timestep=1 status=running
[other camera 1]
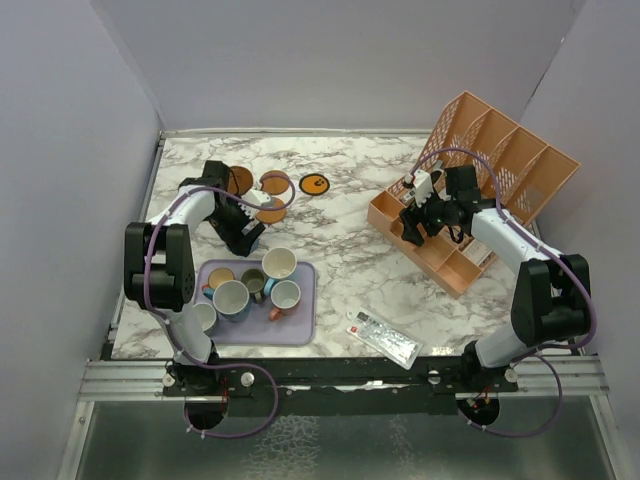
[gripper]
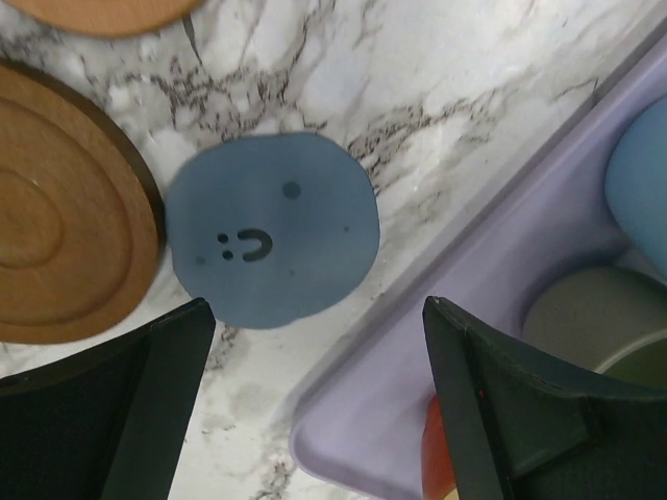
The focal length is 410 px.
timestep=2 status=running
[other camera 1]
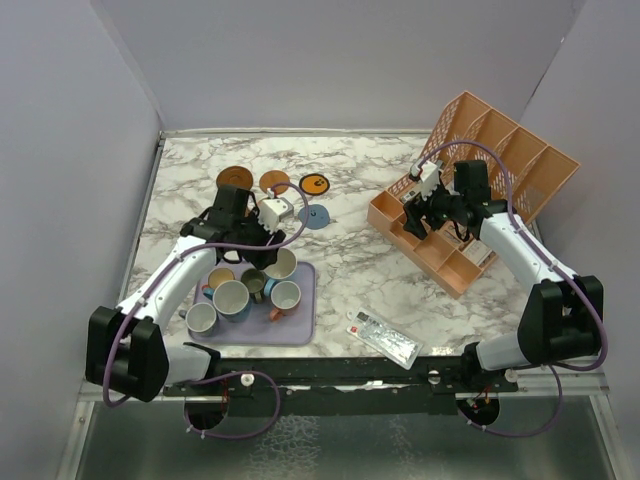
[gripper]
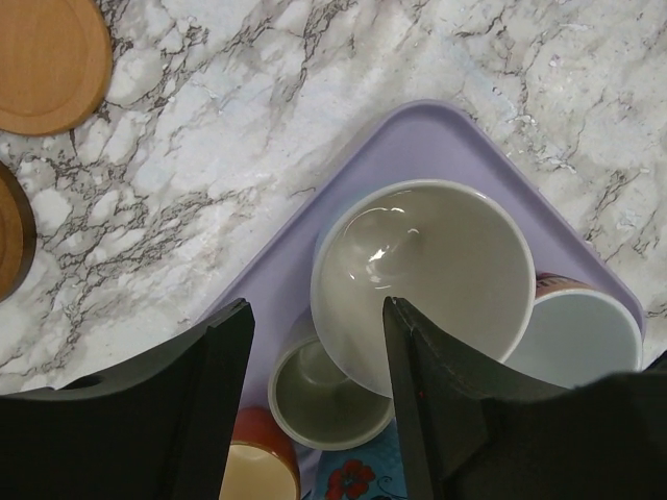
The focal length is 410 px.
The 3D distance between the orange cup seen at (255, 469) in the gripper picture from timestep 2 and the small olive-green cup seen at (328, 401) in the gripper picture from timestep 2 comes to 6 cm.
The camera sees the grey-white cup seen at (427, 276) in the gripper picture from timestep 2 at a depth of 22 cm.
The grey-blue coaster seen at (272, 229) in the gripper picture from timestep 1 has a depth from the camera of 16 cm.
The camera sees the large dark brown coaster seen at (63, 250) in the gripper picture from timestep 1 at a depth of 15 cm.
